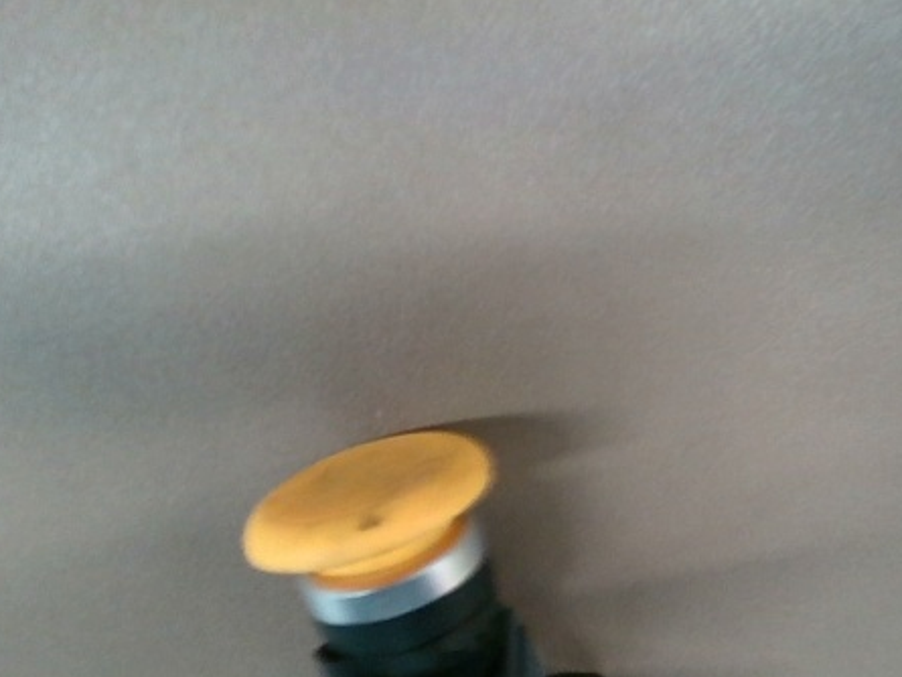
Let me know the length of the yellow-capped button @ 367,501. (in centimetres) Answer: I make the yellow-capped button @ 367,501 about 3.9 centimetres.
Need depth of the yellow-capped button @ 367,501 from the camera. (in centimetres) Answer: The yellow-capped button @ 367,501 sits about 11.4 centimetres away.
